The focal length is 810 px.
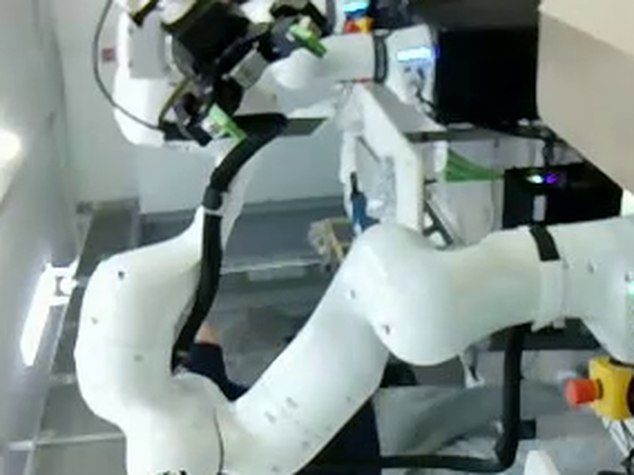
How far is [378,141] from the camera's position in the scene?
2.364 metres

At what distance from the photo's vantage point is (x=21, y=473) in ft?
14.519

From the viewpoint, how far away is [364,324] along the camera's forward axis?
858 millimetres

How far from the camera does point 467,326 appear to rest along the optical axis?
33.04 inches

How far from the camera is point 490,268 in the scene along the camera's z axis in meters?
0.854

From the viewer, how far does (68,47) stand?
20.941ft

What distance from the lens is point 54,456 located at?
4658 millimetres
